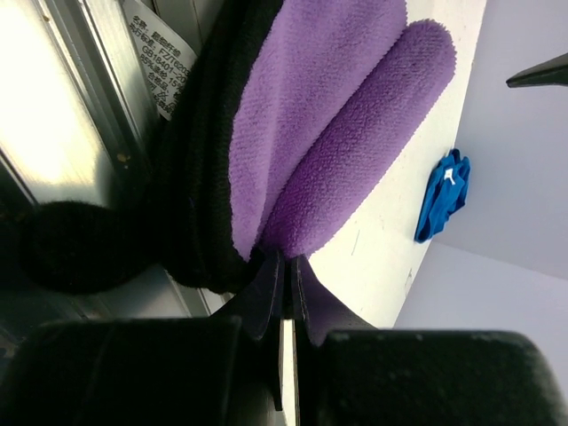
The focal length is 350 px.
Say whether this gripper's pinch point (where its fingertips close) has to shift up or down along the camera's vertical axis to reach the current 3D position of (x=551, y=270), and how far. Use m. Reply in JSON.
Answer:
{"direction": "down", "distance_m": 0.104}

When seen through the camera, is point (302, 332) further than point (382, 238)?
No

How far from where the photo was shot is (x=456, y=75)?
0.534 meters

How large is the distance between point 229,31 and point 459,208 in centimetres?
86.1

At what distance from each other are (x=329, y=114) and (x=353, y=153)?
1.7 centimetres

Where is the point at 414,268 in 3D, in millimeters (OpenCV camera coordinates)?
(271, 109, 762)

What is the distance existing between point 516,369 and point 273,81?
97 millimetres

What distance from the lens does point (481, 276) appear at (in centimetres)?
86.7

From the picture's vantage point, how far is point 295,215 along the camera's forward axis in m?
0.129

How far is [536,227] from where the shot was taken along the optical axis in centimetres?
78.1

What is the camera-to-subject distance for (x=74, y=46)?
7.6 cm

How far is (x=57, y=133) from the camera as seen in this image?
0.257ft

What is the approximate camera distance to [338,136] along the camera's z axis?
0.130 meters

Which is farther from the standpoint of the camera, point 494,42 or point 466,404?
point 494,42

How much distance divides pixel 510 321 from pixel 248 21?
87.9 cm

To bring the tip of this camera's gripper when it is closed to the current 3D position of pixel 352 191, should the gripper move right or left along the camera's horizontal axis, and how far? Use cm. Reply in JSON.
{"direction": "right", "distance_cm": 2.5}

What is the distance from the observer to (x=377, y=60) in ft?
0.433

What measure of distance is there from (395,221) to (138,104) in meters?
0.395

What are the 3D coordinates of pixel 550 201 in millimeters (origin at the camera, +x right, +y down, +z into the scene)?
(553, -37, 735)

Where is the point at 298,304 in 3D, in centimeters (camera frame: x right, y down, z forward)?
(0.2, 2.2, 9.0)

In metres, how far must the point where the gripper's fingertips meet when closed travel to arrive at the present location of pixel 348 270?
0.185

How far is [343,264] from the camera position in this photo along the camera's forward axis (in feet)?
1.006

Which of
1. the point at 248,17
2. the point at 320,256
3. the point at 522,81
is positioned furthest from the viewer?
the point at 320,256

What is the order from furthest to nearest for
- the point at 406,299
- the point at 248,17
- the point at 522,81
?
the point at 406,299, the point at 522,81, the point at 248,17

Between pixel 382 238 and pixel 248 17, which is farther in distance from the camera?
pixel 382 238

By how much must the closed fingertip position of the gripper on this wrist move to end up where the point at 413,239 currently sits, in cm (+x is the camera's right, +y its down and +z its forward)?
(22.0, 1.9, 47.5)

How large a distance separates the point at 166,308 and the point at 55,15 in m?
0.092
